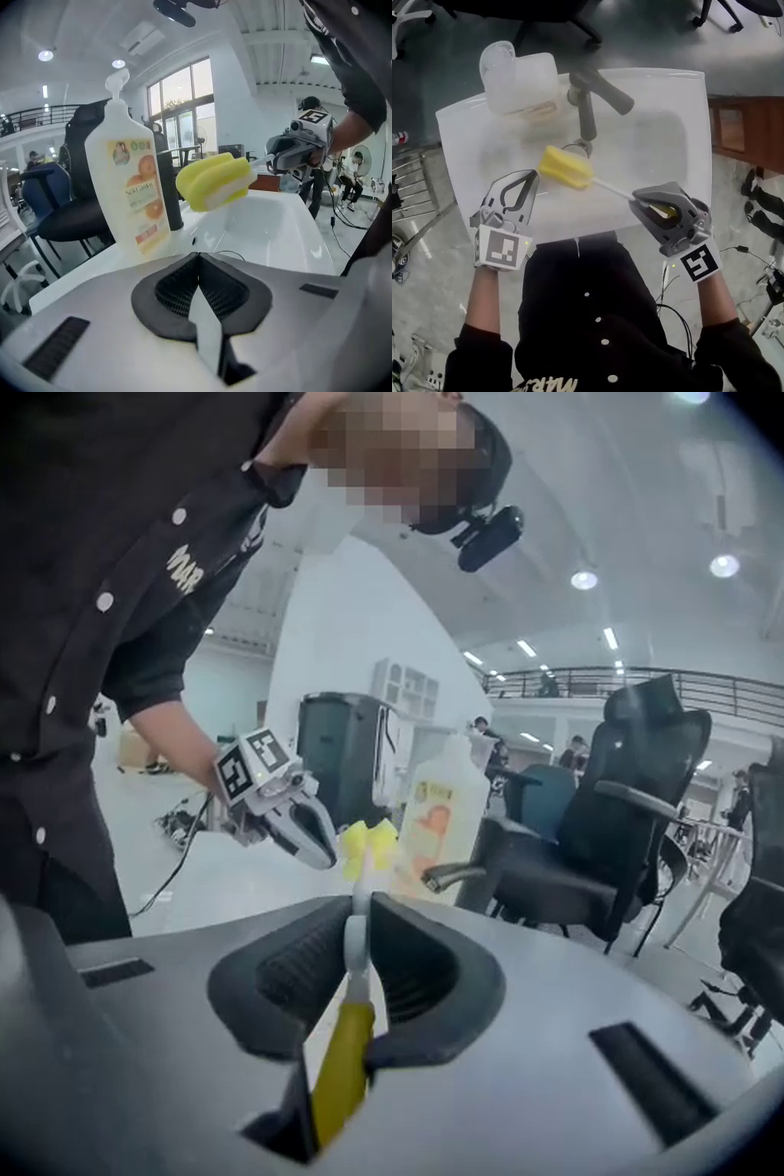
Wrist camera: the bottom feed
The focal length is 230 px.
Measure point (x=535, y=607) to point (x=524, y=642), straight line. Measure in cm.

98.3 cm.

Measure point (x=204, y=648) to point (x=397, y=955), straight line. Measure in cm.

407.3 cm.

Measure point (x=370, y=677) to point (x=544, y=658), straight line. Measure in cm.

480.3 cm.

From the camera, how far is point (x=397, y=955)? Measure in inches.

3.1 in.

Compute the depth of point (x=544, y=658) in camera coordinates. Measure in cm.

476.1 cm.

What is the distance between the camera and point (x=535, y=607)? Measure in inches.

156.6 in.

